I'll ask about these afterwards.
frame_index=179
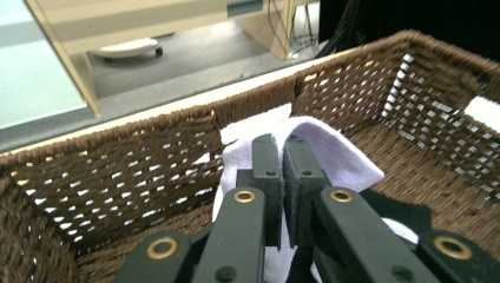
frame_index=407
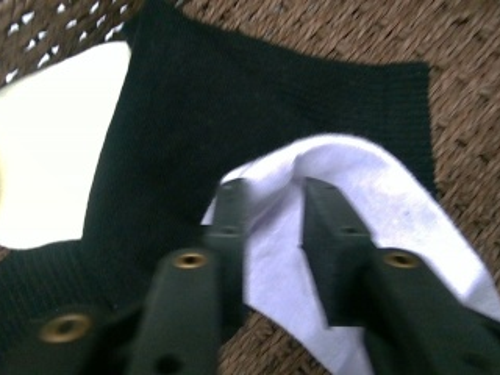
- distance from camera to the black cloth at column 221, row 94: 13.2 cm
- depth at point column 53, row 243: 13.9 cm
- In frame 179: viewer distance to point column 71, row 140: 16.6 cm
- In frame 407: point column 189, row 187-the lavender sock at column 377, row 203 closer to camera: the lavender sock at column 377, row 203
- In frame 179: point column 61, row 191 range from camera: 18.3 cm
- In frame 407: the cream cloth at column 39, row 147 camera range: 14.3 cm
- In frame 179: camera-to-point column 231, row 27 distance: 212.1 cm
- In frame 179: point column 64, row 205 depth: 19.1 cm
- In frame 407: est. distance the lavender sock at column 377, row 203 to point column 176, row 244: 7.1 cm
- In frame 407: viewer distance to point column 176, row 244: 12.4 cm
